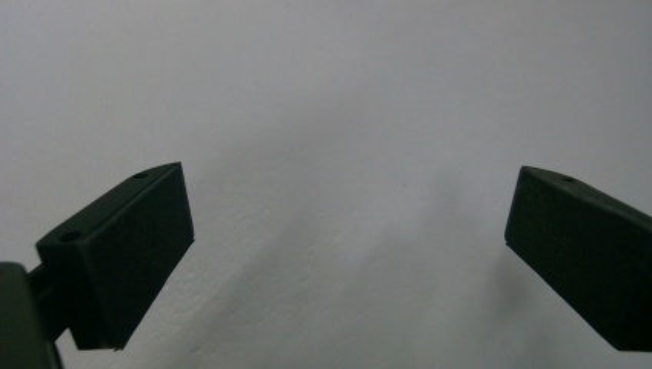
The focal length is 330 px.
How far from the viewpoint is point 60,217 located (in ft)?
0.455

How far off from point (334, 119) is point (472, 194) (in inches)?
2.64

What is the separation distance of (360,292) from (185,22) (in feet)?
0.606

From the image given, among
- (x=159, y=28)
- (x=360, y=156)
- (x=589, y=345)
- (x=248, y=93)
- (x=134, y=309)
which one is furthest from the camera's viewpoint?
(x=159, y=28)

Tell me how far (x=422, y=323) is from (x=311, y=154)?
78 millimetres

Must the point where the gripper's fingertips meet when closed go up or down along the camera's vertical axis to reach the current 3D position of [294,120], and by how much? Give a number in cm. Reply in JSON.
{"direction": "up", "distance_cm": 3.6}

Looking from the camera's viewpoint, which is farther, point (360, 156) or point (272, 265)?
point (360, 156)

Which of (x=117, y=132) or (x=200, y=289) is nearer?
(x=200, y=289)

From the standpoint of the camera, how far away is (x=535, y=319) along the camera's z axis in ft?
0.347

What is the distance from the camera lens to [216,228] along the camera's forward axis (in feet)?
0.428

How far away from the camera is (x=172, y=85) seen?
17.2cm

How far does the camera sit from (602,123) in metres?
0.140

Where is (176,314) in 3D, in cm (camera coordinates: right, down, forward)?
(-5.2, 4.6, 11.5)

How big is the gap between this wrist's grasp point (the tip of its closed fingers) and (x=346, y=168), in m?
0.030

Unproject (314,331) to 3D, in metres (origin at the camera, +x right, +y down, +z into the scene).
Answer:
(-0.003, 0.049, 0.109)

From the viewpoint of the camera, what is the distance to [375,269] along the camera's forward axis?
11.7cm

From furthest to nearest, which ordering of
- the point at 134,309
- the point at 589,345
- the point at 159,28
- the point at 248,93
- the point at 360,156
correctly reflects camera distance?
the point at 159,28 → the point at 248,93 → the point at 360,156 → the point at 589,345 → the point at 134,309

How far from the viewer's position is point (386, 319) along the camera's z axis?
0.109 metres

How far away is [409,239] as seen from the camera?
12.2 cm

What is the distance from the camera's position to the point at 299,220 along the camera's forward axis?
12.9 centimetres

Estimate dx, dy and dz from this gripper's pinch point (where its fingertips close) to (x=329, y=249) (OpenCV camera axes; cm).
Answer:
(-0.9, 1.8, 1.0)

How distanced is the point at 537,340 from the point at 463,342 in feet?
0.074

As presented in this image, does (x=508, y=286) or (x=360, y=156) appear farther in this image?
(x=360, y=156)

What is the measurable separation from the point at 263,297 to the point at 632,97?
177mm

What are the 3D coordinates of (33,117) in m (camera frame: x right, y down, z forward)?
(-0.149, -0.034, 0.169)

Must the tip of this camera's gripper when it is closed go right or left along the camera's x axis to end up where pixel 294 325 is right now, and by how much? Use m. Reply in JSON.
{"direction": "left", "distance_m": 0.021}

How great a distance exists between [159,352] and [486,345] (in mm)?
106
